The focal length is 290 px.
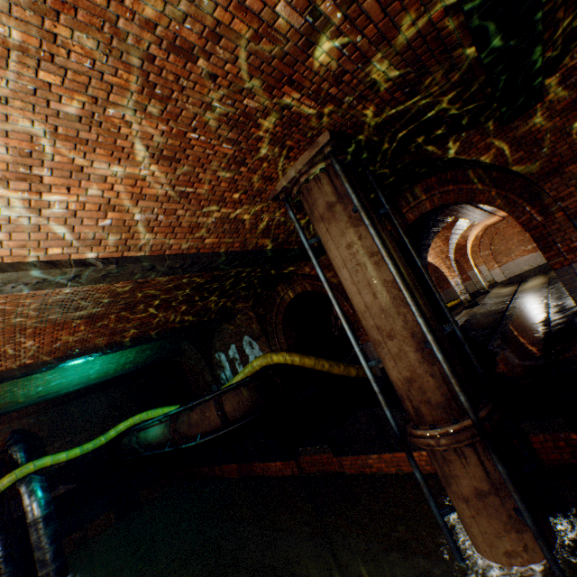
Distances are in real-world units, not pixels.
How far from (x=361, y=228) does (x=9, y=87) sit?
3.84 meters

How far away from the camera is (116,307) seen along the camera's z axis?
22.2 feet

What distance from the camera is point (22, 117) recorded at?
2.32 meters

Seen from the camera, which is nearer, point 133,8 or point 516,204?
point 133,8

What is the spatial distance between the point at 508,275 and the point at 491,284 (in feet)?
4.67

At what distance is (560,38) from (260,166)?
14.5 ft

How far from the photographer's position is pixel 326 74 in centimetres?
308

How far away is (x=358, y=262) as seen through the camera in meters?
4.25

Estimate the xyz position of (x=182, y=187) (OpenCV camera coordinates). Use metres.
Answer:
(-1.40, -1.33, 3.81)

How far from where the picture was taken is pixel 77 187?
3.06m

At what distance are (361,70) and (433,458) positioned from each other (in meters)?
4.97

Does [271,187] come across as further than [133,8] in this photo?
Yes

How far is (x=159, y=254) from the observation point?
4.60 m

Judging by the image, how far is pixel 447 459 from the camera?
3783 mm

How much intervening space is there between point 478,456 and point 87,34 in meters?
5.67

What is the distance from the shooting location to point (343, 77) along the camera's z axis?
321cm

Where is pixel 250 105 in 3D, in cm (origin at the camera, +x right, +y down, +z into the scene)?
(-42, -199, 314)

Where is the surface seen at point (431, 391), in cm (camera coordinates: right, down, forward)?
(190, 137, 383)

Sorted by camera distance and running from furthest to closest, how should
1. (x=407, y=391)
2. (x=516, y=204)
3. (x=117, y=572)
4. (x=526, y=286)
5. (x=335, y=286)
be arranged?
(x=526, y=286) > (x=117, y=572) > (x=335, y=286) > (x=516, y=204) > (x=407, y=391)

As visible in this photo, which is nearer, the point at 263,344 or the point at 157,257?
the point at 157,257

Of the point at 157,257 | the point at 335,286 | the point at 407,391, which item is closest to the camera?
the point at 407,391

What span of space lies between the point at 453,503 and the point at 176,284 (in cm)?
649

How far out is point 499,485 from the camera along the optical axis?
3.54 m
